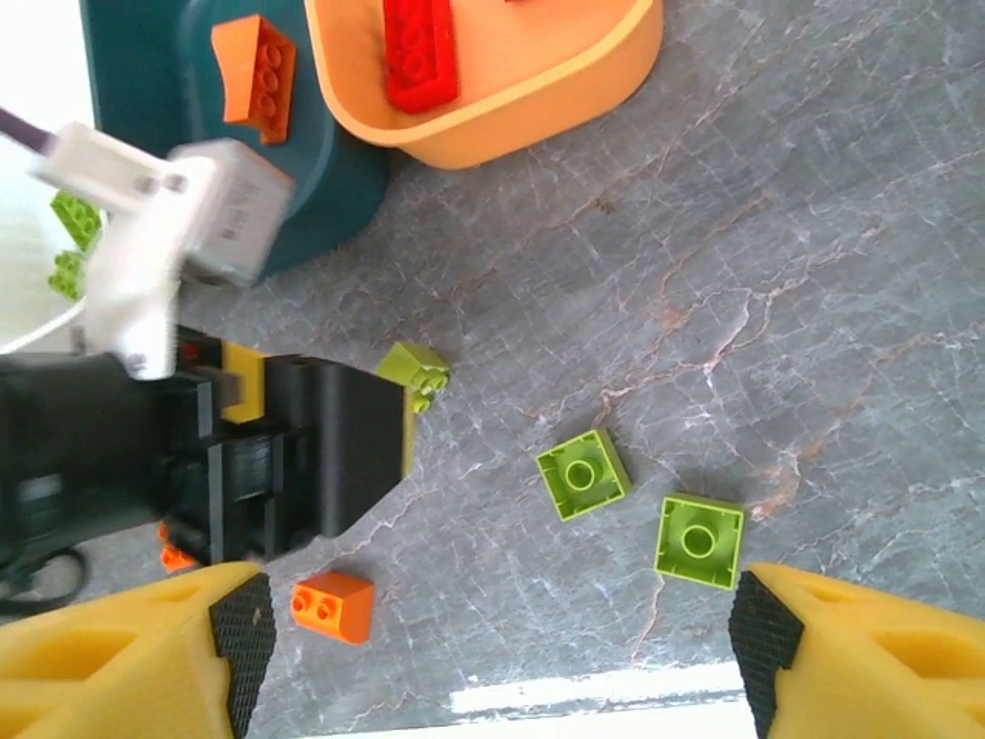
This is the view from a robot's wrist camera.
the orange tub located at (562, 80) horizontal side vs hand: right
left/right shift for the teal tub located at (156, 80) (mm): left 226
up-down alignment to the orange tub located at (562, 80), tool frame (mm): up 70
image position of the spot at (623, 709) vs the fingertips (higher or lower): lower
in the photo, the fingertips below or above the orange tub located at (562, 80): below
